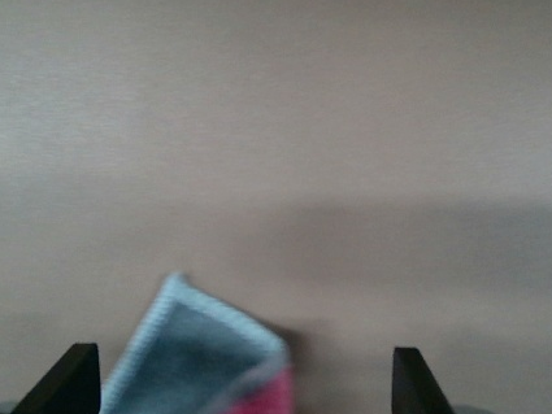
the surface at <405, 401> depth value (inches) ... 5.3
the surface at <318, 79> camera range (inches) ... 7.0
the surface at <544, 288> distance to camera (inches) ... 7.1
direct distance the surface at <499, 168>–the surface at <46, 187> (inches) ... 6.5
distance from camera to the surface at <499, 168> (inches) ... 7.1
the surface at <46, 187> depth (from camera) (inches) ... 7.2
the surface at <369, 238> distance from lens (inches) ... 7.2
